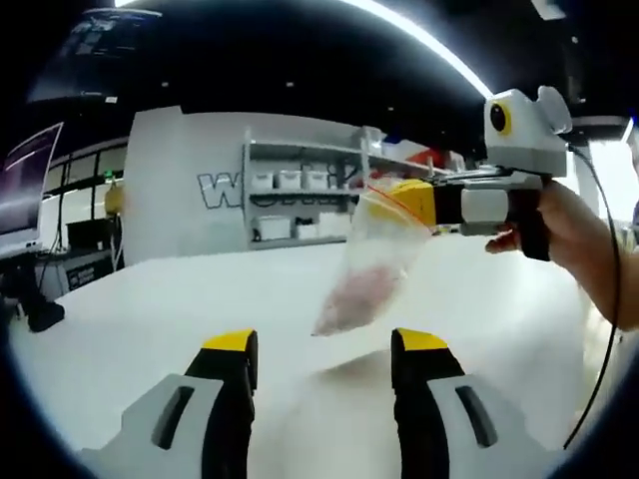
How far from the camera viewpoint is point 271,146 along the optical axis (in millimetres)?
2243

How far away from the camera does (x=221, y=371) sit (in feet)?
0.21

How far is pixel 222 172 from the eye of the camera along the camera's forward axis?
8.070ft

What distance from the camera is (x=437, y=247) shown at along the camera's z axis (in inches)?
31.14

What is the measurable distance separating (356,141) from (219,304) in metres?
3.27

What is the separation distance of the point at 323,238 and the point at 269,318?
2.33 meters

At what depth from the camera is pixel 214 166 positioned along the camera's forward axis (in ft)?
7.87

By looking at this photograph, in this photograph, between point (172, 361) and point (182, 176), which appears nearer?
point (172, 361)

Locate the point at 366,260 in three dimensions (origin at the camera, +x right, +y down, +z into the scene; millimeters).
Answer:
(27, 13, 130)

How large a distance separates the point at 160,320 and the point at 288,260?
50.8 centimetres

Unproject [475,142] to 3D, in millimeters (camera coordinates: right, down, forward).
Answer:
(3734, -2389, 3813)

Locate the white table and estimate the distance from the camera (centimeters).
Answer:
(149, 299), 29.1 centimeters

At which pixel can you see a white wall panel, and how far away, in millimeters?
(185,190), 2219 millimeters

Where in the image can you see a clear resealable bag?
(360, 267)

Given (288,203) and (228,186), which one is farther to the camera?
(288,203)

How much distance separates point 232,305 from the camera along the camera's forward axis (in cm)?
30.2

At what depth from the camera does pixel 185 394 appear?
1.74 inches

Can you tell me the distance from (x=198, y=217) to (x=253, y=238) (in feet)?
2.59

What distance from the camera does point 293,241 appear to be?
242.6cm
